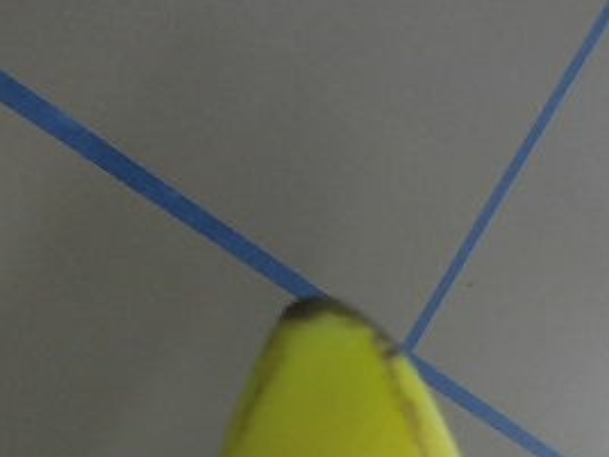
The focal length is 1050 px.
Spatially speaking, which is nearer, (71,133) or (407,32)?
(71,133)

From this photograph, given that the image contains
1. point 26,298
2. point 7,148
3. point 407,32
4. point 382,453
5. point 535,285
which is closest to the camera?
point 382,453

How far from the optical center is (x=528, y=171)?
62.6 centimetres

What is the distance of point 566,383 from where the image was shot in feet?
2.40

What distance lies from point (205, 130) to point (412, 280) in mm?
179

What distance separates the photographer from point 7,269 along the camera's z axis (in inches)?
16.43

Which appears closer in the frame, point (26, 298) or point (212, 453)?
point (26, 298)

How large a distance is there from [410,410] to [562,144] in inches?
20.83

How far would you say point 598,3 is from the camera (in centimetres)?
61.6

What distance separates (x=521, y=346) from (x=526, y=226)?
0.283ft

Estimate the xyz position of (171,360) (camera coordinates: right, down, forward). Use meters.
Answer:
(-0.062, 0.061, 0.491)

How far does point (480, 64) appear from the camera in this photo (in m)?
0.56

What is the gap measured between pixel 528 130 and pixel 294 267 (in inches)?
6.99

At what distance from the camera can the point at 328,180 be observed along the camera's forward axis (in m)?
0.52

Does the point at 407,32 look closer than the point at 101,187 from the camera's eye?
No

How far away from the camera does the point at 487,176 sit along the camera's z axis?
1.971ft

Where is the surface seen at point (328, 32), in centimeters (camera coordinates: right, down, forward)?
(1.1, -9.1, 48.7)

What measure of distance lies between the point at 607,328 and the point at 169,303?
38.1 centimetres

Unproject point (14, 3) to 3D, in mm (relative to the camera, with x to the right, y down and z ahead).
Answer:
(-107, -83, 381)

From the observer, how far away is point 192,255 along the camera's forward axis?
0.48m

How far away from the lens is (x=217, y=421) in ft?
1.72

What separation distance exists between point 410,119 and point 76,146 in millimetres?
193

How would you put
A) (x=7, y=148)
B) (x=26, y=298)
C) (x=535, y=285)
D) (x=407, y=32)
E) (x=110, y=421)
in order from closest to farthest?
(x=7, y=148) < (x=26, y=298) < (x=110, y=421) < (x=407, y=32) < (x=535, y=285)
